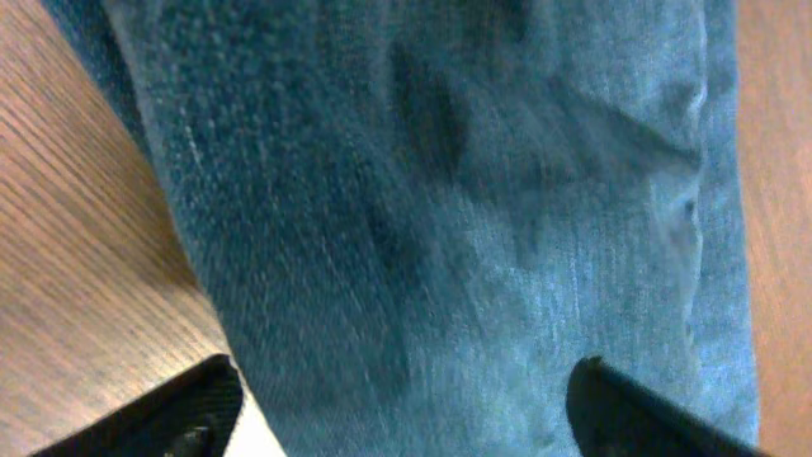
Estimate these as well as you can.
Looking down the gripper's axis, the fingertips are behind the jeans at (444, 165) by 3.7 cm.
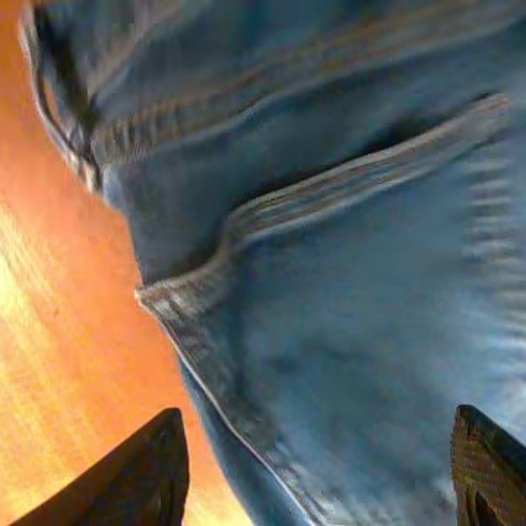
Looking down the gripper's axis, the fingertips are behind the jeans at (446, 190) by 10.9 cm.
